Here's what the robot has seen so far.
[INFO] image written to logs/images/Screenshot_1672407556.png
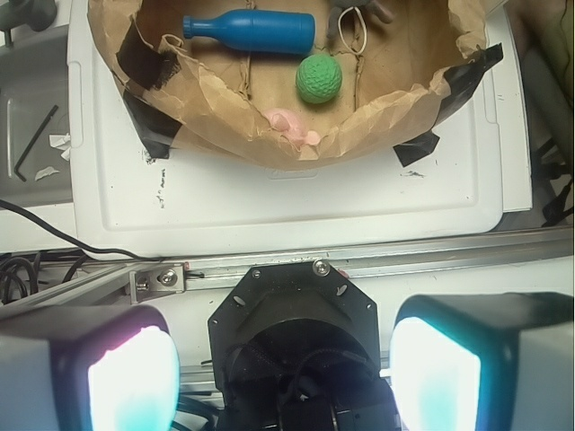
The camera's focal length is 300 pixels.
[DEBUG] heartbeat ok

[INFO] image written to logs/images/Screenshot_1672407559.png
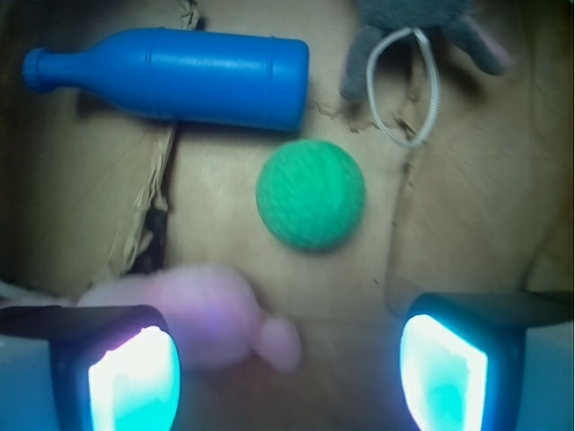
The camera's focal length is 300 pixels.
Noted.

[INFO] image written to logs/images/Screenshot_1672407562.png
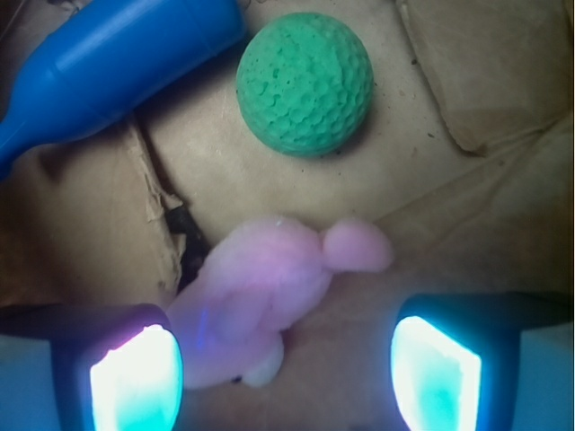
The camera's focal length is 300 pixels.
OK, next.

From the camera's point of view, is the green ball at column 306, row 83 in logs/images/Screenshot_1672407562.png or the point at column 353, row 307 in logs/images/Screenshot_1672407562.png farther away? The point at column 353, row 307 in logs/images/Screenshot_1672407562.png
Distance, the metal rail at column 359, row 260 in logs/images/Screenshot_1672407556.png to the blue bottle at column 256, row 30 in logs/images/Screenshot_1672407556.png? 23.0 cm
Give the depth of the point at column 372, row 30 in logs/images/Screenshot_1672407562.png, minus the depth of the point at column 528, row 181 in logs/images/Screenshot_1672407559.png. -2.6 cm
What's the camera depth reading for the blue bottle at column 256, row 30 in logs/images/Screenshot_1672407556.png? 25.9 cm
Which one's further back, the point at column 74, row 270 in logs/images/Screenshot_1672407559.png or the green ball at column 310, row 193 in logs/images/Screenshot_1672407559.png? The point at column 74, row 270 in logs/images/Screenshot_1672407559.png
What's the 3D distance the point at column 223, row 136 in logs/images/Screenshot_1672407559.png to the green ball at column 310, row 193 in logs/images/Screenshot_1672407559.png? 5.7 cm
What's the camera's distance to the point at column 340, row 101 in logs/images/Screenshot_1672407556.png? 28.4 cm
